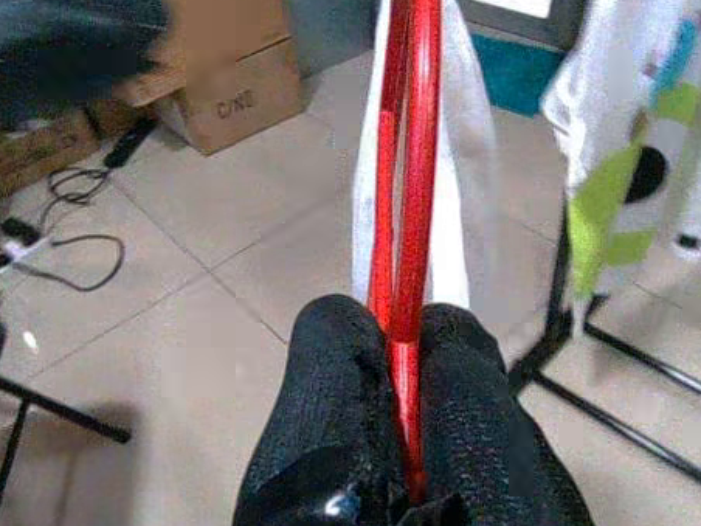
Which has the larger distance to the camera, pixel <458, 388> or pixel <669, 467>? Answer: pixel <669, 467>
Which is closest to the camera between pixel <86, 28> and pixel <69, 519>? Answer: pixel <86, 28>
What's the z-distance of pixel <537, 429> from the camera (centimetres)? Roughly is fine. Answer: 7 cm
